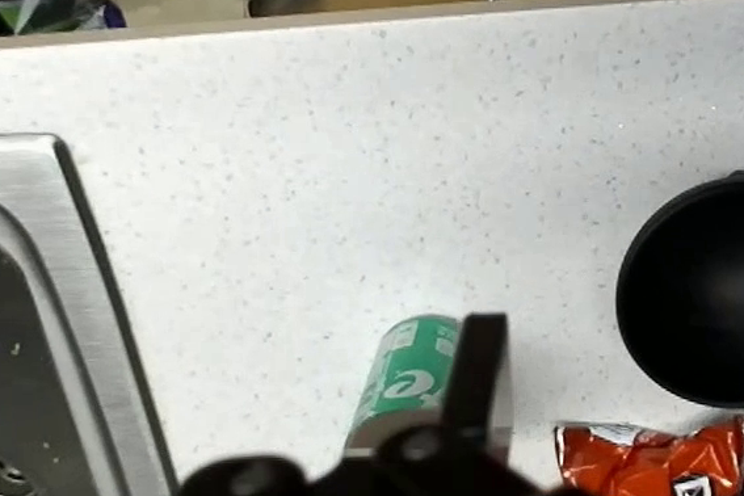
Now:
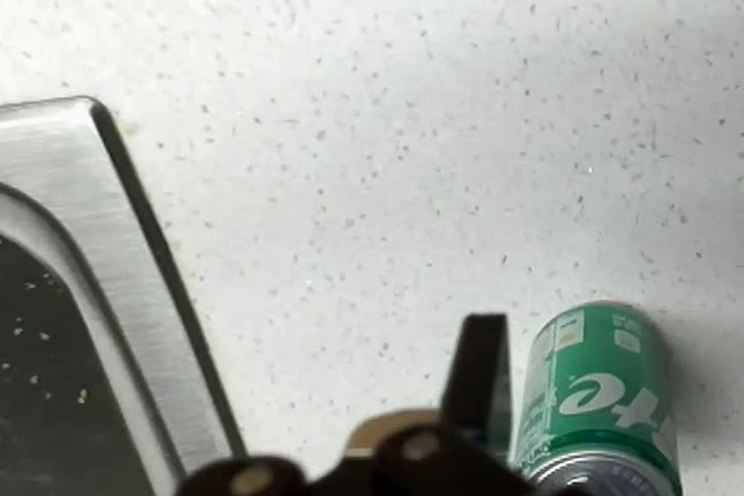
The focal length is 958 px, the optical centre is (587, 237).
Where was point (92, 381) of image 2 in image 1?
[29, 339]
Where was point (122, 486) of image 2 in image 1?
[45, 424]
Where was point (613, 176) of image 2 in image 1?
[446, 225]
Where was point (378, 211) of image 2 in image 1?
[269, 236]
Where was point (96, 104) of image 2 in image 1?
[57, 140]
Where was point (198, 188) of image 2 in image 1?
[132, 207]
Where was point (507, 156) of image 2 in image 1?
[368, 204]
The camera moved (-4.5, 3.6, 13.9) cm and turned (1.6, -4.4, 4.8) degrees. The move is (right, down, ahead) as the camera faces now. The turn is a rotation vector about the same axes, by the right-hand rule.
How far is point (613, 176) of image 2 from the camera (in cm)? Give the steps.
Same point in image 1: (446, 225)
Lens distortion: small
Corrected for the turn = (446, 225) rotated by (-1.6, 4.4, -4.8) degrees = (521, 260)
Shift in x = 521 - 613 = -92 px
Pixels from centre = 521 - 587 = -66 px
Depth = (focal length × move right - pixels from centre × move ahead) / shift = (958 × (-4.5) - (-66) × 13.9) / (-92) = (-4311 - (-917.4)) / (-92) = -3393.6 / (-92) = 36.9 cm
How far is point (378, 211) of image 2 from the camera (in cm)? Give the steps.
Same point in image 1: (269, 236)
Lens distortion: small
Corrected for the turn = (269, 236) rotated by (-1.6, 4.4, -4.8) degrees = (351, 285)
Shift in y = 285 - 211 = 74 px
Pixels from centre = 285 - 237 = 48 px
Depth = (focal length × move down - pixels from centre × move ahead) / shift = (958 × 3.6 - 48 × 13.9) / 74 = (3448.8 - 667.2) / 74 = 2781.6 / 74 = 37.6 cm
